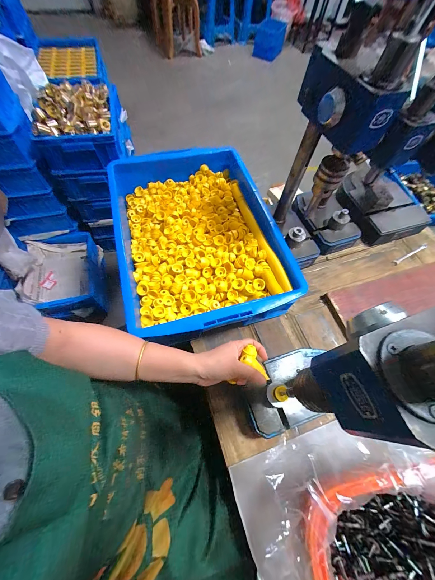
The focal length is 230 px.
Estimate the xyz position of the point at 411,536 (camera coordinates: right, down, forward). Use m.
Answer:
(0.287, 0.364, 0.338)

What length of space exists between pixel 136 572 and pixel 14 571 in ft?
0.897

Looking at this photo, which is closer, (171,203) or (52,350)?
(52,350)

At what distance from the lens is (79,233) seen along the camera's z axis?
1016 mm

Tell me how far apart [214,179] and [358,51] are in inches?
15.50

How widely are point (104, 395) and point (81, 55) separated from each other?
5.298ft

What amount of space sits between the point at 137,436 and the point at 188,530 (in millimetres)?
194

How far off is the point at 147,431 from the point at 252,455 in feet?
0.646

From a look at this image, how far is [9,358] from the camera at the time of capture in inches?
8.46

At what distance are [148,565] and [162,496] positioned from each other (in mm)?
76

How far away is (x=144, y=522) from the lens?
34.9 centimetres

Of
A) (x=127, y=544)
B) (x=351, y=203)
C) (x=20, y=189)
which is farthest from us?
(x=20, y=189)

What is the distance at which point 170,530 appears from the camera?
1.216ft

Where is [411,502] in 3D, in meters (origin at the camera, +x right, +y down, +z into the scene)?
(0.294, 0.321, 0.345)

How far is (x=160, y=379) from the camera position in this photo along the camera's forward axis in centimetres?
35.5

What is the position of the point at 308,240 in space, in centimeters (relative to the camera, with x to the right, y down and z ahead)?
(23.9, -13.1, 60.0)

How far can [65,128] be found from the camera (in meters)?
0.719

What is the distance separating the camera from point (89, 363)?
32.7 centimetres

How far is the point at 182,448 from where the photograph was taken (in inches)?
17.15

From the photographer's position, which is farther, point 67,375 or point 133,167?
point 133,167

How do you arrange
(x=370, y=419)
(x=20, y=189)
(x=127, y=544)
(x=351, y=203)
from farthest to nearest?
(x=20, y=189) > (x=351, y=203) > (x=127, y=544) > (x=370, y=419)

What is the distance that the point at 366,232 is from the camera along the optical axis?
64.7 cm

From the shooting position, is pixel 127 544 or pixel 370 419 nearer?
pixel 370 419
